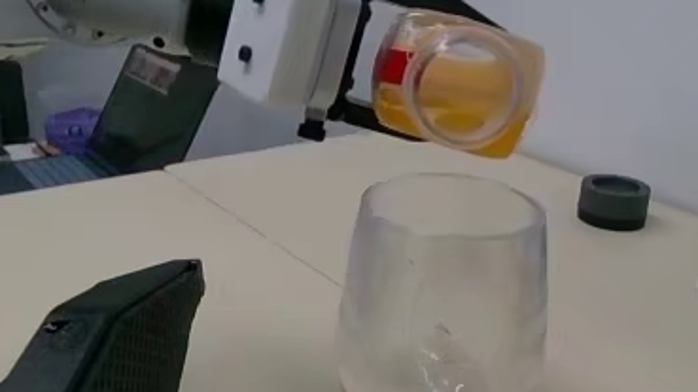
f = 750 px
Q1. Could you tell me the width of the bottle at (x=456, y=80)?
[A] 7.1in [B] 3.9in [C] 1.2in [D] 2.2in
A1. D

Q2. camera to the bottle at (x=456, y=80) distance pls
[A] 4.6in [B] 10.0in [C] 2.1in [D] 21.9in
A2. B

